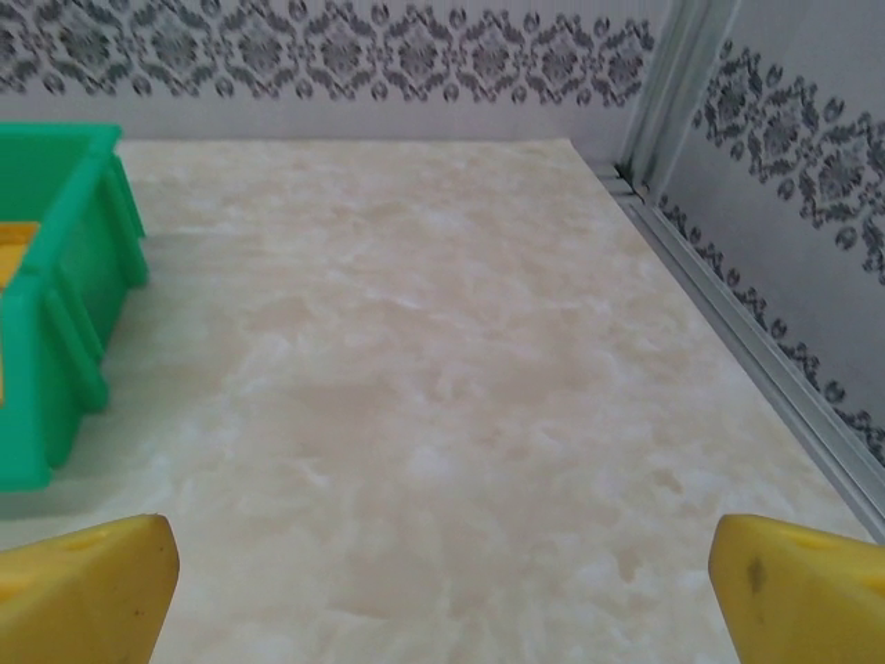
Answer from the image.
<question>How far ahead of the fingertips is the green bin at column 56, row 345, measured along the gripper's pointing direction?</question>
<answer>0.119 m</answer>
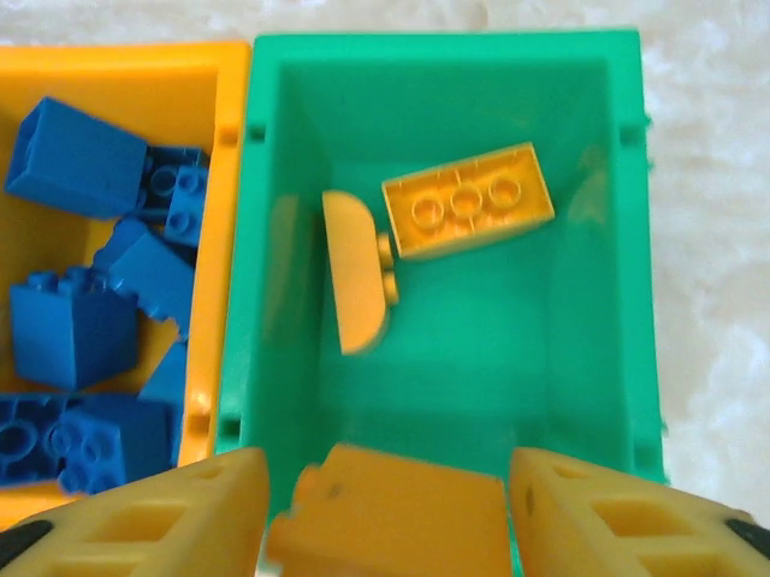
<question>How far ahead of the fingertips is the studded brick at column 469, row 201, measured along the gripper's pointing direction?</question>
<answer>0.122 m</answer>
